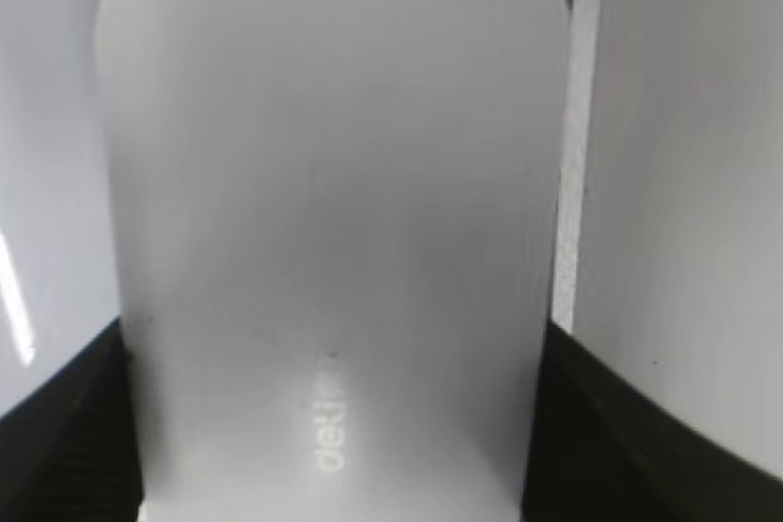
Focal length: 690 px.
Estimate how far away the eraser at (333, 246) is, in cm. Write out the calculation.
True size ≈ 6.0 cm
Edges: (115, 246), (551, 246)
Size in pixels = 551 − 115 = 436 px
Depth = focal length × true size / size in pixels = 690 × 6.0 / 436 = 9.5 cm
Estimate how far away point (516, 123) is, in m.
0.09
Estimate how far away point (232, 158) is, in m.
0.09
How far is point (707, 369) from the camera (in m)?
0.17
